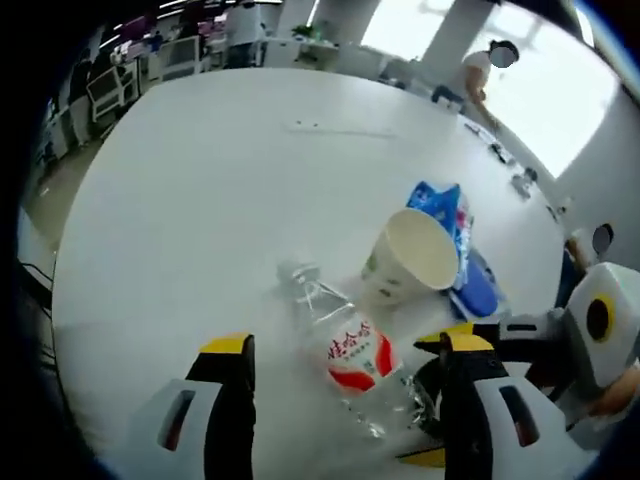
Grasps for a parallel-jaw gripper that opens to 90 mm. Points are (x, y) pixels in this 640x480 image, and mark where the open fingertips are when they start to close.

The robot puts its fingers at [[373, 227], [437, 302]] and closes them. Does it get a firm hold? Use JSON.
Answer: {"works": true}

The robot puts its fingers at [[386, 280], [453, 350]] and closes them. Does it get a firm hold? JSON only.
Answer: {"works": false, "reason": "finger_hits_object"}

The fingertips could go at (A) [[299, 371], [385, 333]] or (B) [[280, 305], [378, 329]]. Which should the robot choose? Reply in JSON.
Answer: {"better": "A", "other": "blocked"}

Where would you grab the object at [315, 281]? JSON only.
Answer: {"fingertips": [[292, 339], [355, 304]]}

